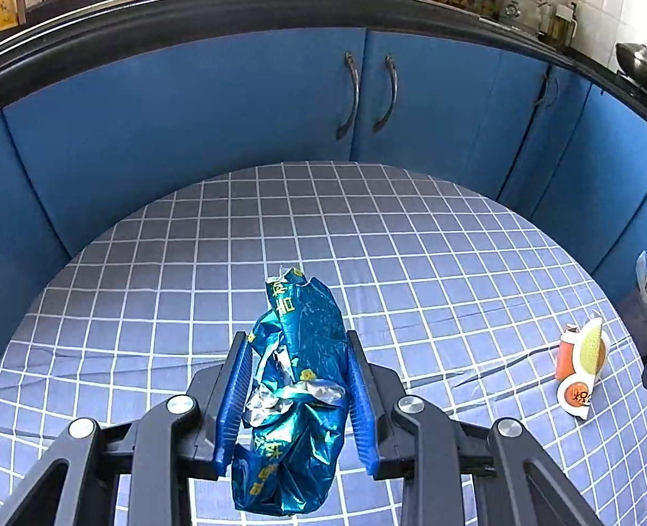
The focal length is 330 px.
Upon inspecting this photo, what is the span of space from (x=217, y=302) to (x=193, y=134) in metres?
0.162

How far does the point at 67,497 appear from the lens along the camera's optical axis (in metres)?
0.037

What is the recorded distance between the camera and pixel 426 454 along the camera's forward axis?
6.1cm

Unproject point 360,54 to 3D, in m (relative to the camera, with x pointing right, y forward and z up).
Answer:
(0.045, 0.320, 0.232)

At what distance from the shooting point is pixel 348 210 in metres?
0.293

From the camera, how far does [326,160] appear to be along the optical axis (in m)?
0.401

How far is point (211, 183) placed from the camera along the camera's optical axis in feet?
0.983

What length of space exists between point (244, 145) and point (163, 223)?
11.7cm

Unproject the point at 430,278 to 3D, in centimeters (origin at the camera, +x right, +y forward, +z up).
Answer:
(8.3, 25.1, -1.2)

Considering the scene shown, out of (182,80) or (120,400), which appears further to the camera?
(182,80)

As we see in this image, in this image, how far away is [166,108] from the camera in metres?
0.239

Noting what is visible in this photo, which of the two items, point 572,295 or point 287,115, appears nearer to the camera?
point 572,295

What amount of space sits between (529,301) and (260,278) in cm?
22.4

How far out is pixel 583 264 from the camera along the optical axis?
1.063 m

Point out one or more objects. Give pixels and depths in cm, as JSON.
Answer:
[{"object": "round counter", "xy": [431, 263], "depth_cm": 26.2}]

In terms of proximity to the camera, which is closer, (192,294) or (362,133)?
(192,294)

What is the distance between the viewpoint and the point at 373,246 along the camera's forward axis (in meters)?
0.267

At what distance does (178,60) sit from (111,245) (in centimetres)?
16.5
